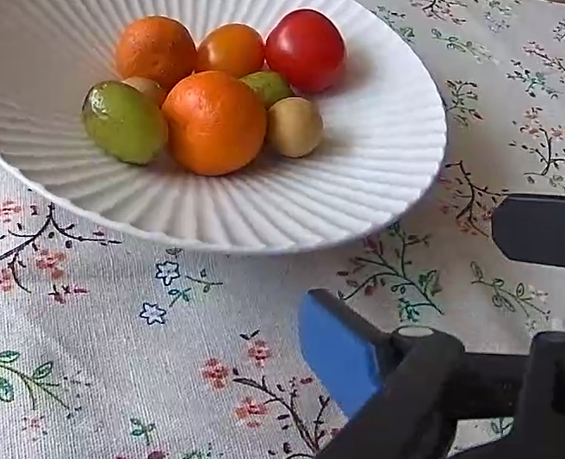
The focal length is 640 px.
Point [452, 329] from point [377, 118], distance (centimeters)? about 9.8 centimeters
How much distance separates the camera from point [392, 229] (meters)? about 0.274 meters
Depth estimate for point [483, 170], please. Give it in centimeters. about 32.7 centimeters
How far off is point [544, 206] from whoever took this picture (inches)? about 6.2 inches
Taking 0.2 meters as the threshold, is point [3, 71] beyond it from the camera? yep
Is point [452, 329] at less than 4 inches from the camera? nope
